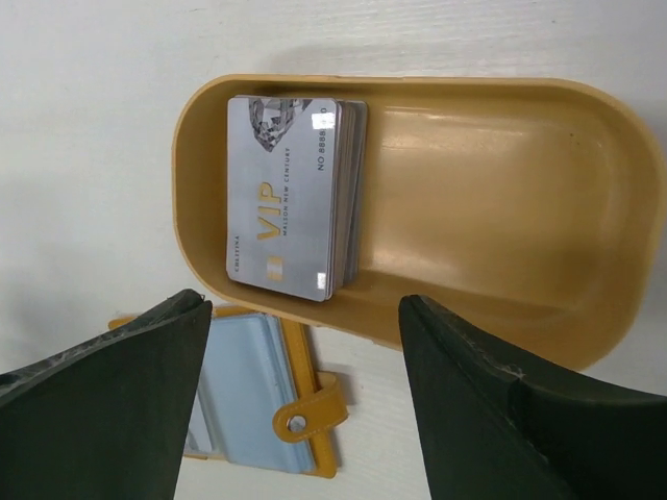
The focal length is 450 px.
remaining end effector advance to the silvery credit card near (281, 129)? About 79 millimeters.
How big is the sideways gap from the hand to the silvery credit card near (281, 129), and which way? That's 10 millimeters left.
